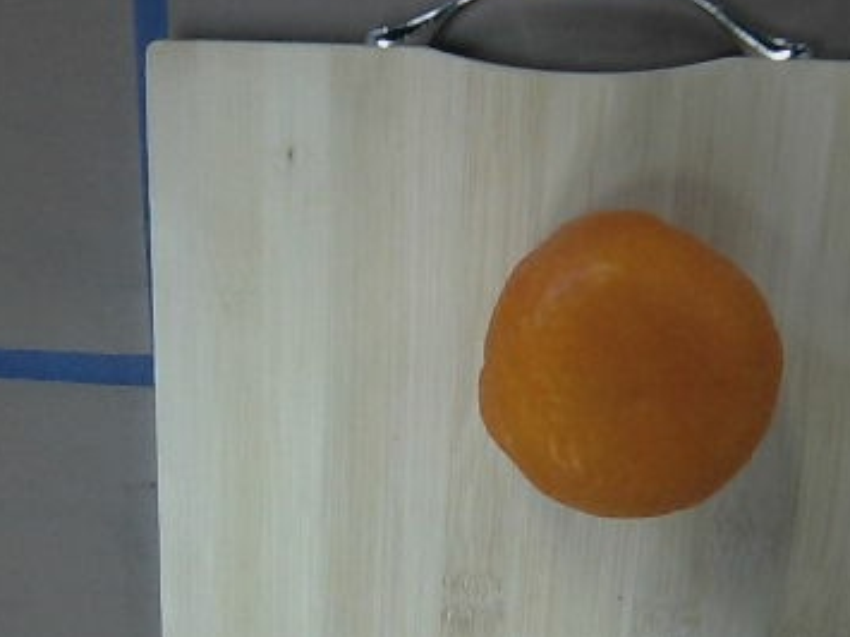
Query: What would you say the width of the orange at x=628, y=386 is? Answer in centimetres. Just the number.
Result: 6.7
